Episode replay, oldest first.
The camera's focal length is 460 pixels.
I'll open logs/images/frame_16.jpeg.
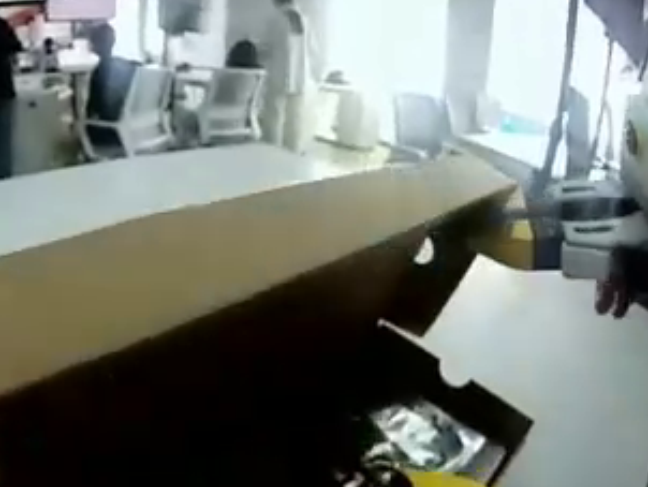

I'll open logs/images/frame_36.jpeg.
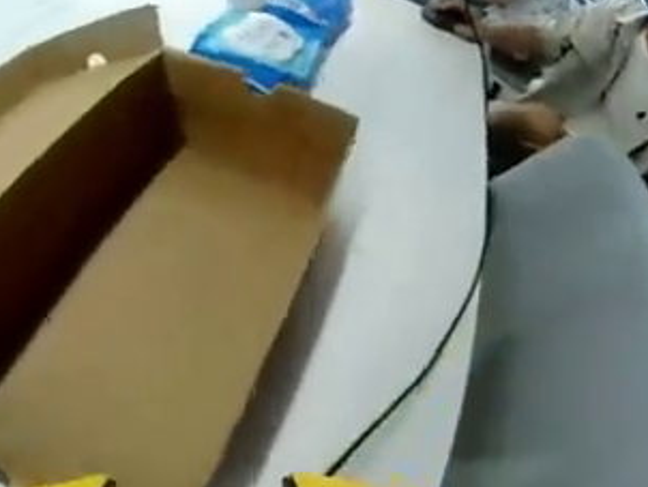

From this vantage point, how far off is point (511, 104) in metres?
0.84 m.

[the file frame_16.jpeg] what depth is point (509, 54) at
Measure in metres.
4.25 m.

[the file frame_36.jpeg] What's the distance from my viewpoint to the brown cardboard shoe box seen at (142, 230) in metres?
0.30 m.

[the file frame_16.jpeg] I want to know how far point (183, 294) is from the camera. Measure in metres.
0.10 m.

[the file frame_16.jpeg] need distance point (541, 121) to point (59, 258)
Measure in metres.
4.83 m.

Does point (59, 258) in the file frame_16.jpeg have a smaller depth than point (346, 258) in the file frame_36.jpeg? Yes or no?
Yes.

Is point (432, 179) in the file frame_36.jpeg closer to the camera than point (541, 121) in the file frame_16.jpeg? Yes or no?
Yes.

